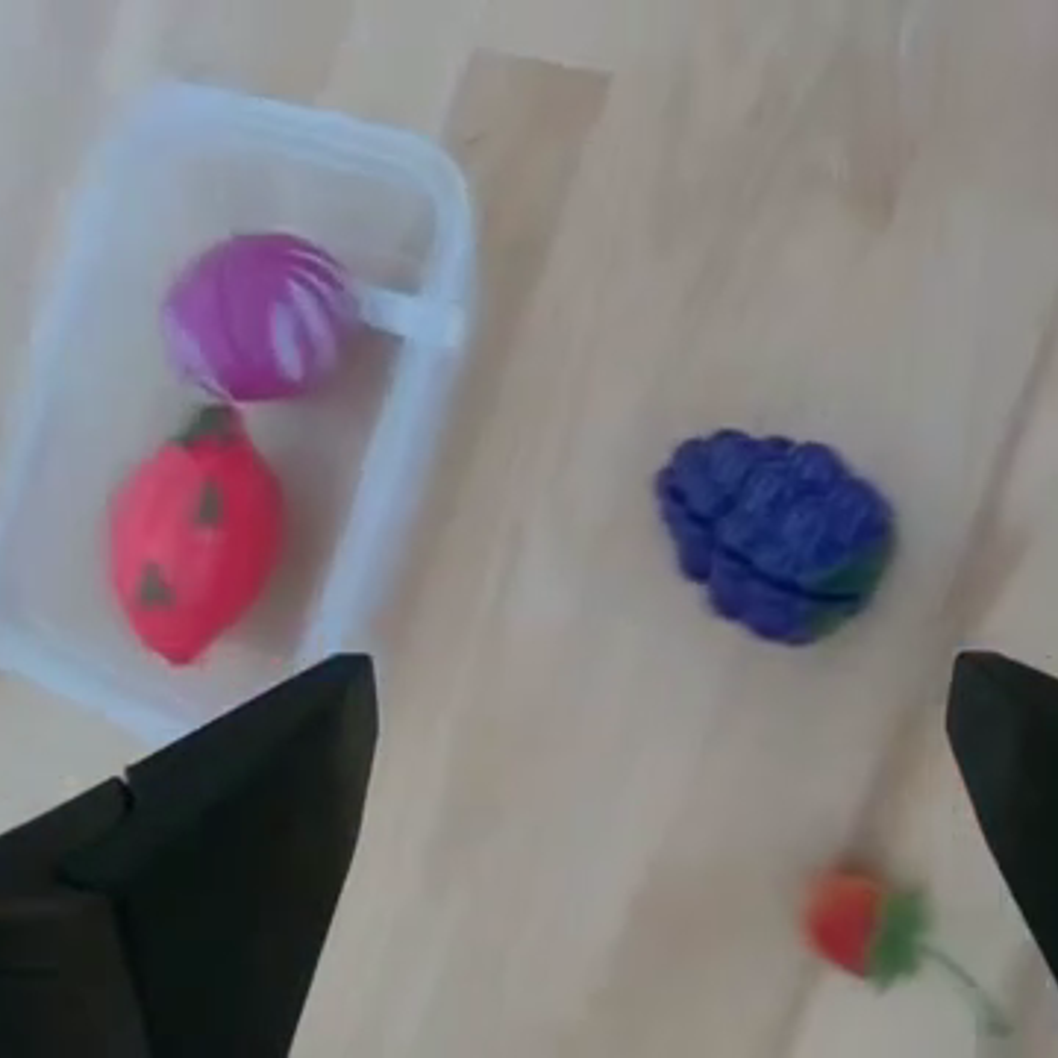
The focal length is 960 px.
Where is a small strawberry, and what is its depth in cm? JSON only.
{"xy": [865, 921], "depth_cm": 23.4}
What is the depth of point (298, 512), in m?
0.30
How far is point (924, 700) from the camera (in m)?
0.25
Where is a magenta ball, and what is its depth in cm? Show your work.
Position in the image: (260, 307)
Edges: (164, 326), (358, 308)
Span in pixels = √((358 − 164)² + (326 − 308)²) = 195 px
Real span ≈ 5.3 cm
Depth = focal length × real span / span in pixels = 960 × 5.3 / 195 = 26.1 cm
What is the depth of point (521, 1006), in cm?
27.3
